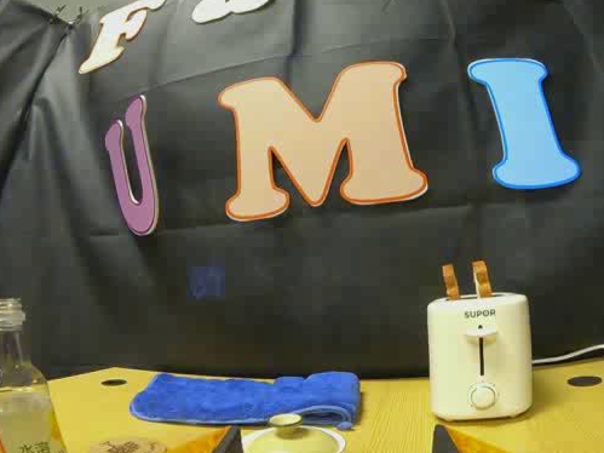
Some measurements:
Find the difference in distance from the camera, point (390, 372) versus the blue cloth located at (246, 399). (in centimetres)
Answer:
16.4 cm.
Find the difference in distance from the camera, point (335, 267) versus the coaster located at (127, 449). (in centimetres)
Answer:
35.9 cm.
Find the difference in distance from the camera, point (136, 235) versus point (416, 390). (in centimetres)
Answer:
29.8 cm.
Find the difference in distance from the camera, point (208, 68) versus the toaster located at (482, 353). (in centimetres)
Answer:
51.6 cm.
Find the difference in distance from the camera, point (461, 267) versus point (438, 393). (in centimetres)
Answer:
21.5 cm.
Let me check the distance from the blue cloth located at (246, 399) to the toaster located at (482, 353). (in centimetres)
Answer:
33.8 cm.
